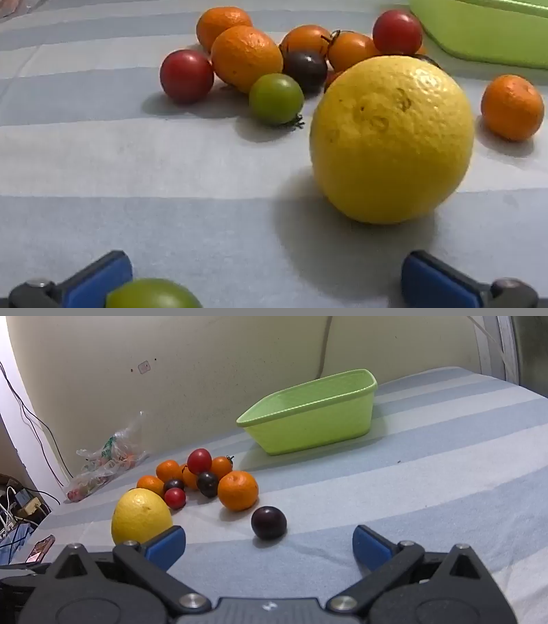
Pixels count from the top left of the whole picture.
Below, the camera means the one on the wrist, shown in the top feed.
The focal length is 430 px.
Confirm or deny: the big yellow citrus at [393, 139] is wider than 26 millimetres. yes
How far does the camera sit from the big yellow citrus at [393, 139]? 134 millimetres
